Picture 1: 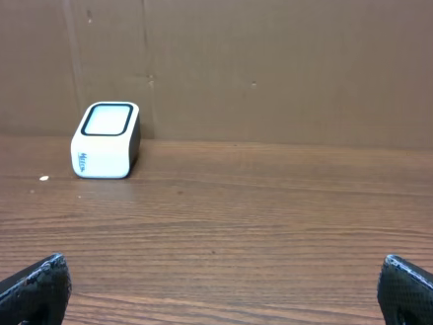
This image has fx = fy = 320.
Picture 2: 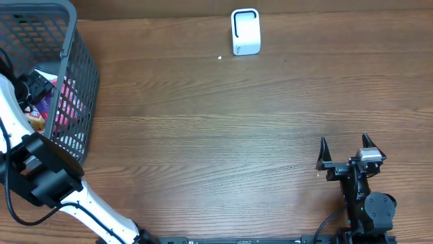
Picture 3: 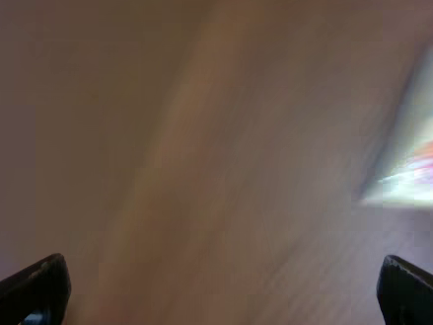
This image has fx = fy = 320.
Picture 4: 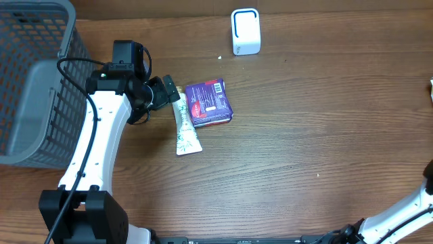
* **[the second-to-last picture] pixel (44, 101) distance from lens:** 40 cm.
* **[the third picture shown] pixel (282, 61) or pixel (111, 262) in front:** Pixel (282, 61).
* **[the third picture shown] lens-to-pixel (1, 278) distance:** 46 cm.
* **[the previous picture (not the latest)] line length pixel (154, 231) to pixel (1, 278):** 23 cm.
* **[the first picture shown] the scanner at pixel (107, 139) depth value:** 49 cm.
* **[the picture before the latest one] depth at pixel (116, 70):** 42 cm.
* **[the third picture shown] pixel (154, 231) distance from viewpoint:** 45 cm.
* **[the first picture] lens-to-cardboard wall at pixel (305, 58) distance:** 56 cm.
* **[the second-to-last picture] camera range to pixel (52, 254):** 49 cm.
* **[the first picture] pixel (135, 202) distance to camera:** 45 cm.
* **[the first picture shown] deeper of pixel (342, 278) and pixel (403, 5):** Pixel (403, 5).
